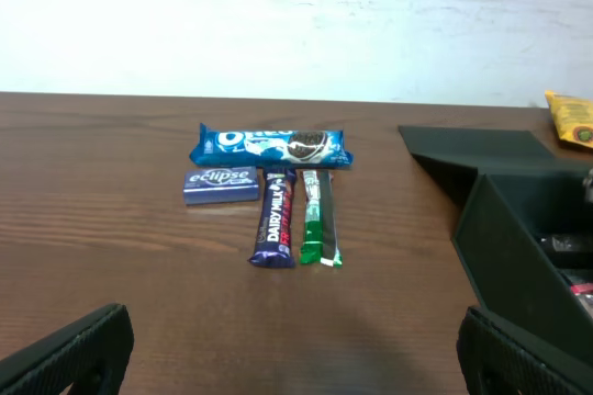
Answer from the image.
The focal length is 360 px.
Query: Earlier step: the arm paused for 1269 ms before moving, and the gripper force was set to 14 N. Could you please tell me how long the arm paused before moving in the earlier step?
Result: The arm paused for 1269 ms.
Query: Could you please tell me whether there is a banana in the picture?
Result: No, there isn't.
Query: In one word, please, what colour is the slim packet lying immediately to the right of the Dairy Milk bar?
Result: Green
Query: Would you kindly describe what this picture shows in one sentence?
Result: A blue Oreo pack, a small blue Eclipse box, a Dairy Milk bar and a slim green packet lie on a brown wood-grain surface, with an open dark box on the right and dark gripper fingers at the bottom corners.
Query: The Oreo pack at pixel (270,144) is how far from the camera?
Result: 41.1 centimetres
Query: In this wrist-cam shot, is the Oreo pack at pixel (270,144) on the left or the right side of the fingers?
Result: Left
